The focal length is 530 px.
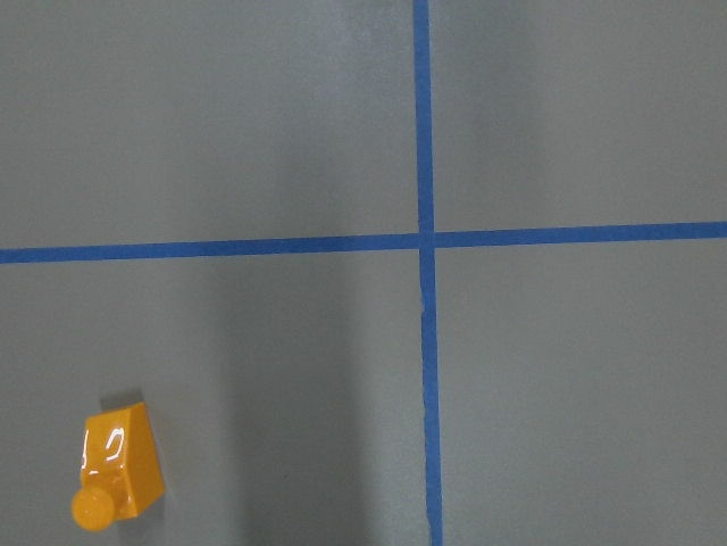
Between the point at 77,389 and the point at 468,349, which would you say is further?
the point at 77,389

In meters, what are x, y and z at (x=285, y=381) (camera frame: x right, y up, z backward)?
(-0.052, -0.072, -0.345)

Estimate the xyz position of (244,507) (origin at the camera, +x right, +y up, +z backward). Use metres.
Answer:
(-0.080, -0.157, -0.350)

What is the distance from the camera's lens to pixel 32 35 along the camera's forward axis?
35.5cm

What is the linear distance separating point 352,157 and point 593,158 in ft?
0.491

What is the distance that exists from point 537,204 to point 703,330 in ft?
0.417

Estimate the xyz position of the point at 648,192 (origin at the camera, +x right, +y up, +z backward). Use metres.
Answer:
(0.174, 0.048, -0.322)

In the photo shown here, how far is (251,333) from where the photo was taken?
346mm

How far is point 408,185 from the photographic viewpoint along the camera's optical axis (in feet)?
1.099

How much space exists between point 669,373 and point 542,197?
0.440 ft

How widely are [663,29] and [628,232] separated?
4.94 inches

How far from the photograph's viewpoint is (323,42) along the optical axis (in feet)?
1.108

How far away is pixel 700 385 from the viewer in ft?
1.059

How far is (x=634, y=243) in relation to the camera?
0.324 meters

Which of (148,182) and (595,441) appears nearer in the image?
(595,441)

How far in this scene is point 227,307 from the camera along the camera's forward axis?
1.140 feet

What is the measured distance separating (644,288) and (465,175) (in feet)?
0.428

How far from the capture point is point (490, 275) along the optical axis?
1.089 feet

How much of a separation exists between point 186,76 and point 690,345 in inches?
14.28

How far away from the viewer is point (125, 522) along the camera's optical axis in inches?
14.07
